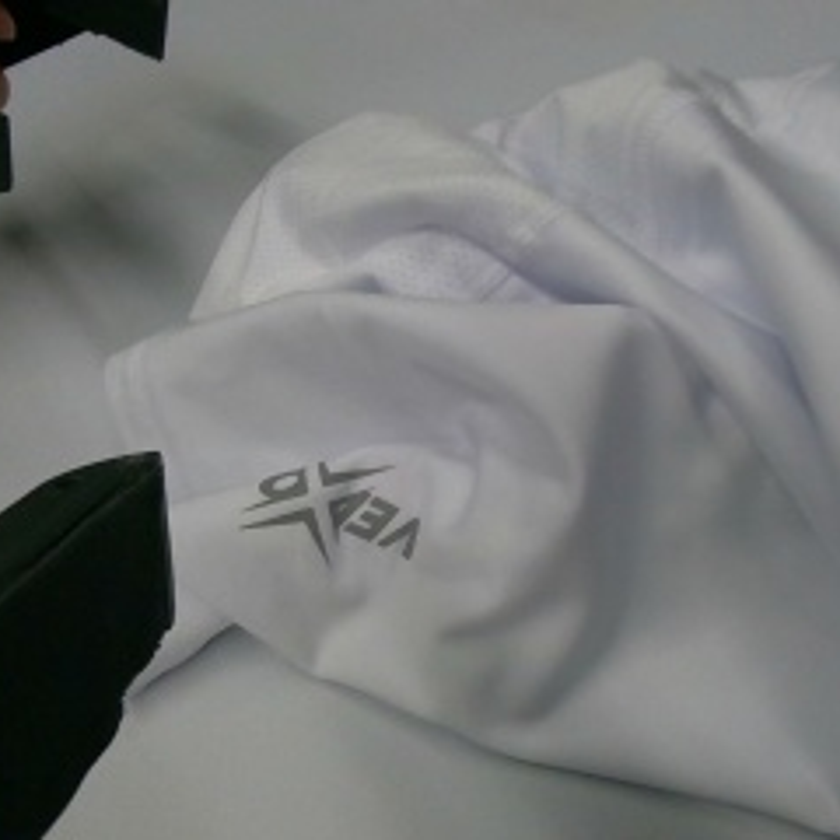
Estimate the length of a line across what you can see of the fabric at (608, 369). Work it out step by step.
True span ~ 14.8 cm
Edge pixels: (520, 758), (676, 76)
Apparent span = sqrt((676 - 520)**2 + (758 - 76)**2) = 700 px
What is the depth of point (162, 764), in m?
0.162
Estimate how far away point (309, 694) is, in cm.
16.5
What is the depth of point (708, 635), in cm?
15.6
